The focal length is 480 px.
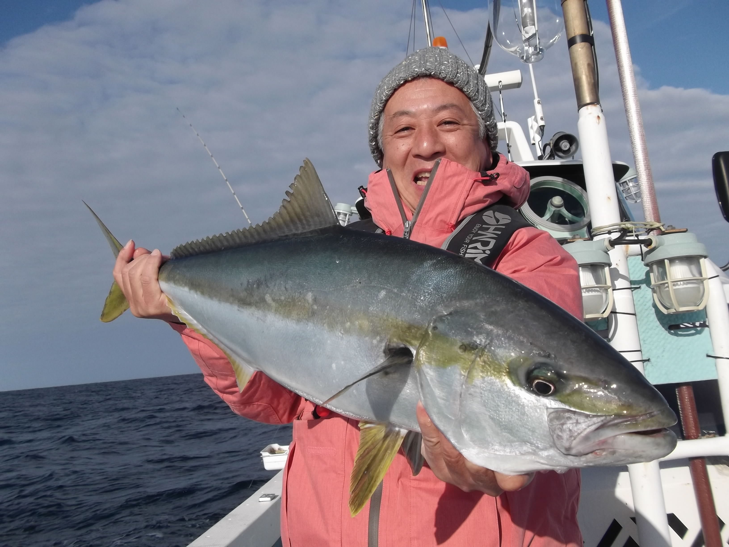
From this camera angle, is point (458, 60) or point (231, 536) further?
point (231, 536)

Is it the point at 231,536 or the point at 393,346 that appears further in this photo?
the point at 231,536

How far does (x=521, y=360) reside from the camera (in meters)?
1.35

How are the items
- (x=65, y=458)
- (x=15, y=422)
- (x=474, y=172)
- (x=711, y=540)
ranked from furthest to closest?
(x=15, y=422), (x=65, y=458), (x=711, y=540), (x=474, y=172)

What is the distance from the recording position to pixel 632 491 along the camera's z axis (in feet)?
10.9

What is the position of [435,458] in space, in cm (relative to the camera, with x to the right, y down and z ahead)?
(23, 59, 154)

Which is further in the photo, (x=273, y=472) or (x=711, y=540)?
(x=273, y=472)

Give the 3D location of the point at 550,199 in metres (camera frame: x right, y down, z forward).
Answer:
(2.51, -0.99, 6.49)

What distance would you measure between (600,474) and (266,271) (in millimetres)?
3548

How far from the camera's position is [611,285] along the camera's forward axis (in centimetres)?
363

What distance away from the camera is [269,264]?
202 cm

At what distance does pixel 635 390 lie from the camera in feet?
4.08

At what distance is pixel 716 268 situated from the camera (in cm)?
385

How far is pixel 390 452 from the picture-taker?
156cm

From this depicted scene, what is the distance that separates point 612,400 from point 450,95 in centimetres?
174

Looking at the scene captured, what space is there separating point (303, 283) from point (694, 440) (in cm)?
328

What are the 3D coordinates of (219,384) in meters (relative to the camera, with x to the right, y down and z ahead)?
(-0.70, 0.54, 2.31)

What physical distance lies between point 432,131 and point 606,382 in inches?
57.7

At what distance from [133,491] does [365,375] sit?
11.6 metres

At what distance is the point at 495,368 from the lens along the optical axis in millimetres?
1362

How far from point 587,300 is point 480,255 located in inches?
82.3

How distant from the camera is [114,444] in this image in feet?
57.6

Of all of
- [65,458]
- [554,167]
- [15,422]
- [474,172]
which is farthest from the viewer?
[15,422]
